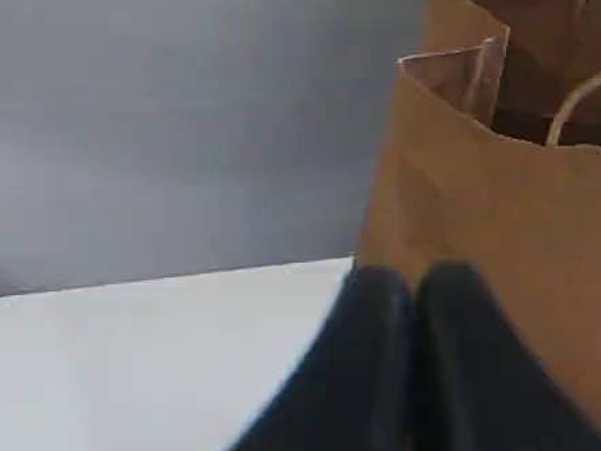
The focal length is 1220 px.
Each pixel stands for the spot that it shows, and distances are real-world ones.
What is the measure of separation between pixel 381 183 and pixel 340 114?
0.939 meters

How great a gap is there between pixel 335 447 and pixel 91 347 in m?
0.702

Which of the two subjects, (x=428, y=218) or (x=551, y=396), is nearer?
(x=551, y=396)

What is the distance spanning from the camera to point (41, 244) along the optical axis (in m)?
1.365

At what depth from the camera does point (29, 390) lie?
73.0 cm

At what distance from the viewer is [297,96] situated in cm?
135.7

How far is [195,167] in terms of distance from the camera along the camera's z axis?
1370 millimetres

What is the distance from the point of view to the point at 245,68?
1319mm

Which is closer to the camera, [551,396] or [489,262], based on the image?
[551,396]

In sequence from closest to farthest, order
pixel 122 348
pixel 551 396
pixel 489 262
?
pixel 551 396 → pixel 489 262 → pixel 122 348

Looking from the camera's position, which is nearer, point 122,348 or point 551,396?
point 551,396

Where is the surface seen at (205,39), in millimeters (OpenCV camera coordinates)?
(-101, -195, 1285)

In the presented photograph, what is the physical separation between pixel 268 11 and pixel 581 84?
777mm

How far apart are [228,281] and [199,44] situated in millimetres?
496

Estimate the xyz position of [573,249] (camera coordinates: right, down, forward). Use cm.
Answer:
(9.3, 0.9, 41.3)

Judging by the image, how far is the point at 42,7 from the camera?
121.7 cm

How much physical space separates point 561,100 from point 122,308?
366mm

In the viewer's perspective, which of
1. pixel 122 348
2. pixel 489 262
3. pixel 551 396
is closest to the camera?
pixel 551 396

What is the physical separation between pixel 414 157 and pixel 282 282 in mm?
434

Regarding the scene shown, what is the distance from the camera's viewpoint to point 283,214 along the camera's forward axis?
1439 millimetres

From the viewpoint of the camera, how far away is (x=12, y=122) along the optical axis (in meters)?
1.277

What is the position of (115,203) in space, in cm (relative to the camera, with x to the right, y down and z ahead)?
(-20.1, -2.5, 136.6)

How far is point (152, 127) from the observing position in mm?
1329
